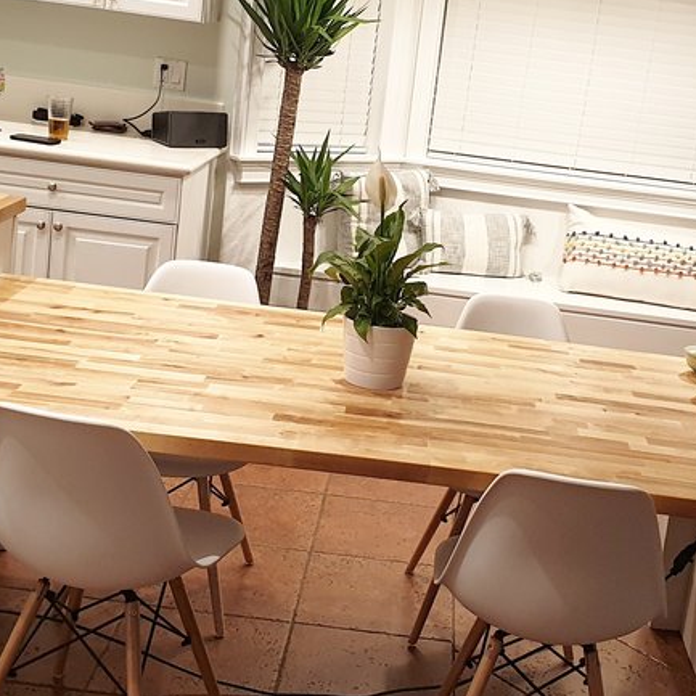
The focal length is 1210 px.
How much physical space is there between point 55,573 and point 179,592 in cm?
32

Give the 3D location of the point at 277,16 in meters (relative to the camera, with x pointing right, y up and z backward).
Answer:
(-0.27, 1.26, -4.55)

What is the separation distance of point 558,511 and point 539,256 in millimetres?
3505

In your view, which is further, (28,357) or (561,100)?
(561,100)

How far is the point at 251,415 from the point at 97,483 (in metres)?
0.37

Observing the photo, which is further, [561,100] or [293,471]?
[561,100]

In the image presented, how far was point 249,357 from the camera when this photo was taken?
290 centimetres

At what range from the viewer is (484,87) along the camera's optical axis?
5.47m

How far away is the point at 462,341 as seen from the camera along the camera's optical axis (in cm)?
322

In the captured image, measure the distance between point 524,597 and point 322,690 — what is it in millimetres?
854

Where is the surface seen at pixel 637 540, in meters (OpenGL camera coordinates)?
(0.53, -0.35, -2.20)

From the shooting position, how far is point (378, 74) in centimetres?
538

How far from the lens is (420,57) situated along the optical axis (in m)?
5.39

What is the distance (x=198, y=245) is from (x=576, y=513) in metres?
2.79

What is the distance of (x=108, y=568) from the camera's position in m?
2.35

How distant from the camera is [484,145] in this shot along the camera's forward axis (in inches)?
219

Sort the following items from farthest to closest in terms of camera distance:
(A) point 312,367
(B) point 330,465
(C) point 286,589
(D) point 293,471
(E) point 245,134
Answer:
1. (E) point 245,134
2. (D) point 293,471
3. (C) point 286,589
4. (A) point 312,367
5. (B) point 330,465

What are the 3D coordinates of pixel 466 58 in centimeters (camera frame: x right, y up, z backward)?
(54, 133, -544)

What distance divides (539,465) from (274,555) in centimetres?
137

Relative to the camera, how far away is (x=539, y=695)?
2989 millimetres

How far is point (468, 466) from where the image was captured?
235cm

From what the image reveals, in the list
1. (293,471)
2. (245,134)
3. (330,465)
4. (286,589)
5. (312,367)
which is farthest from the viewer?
(245,134)
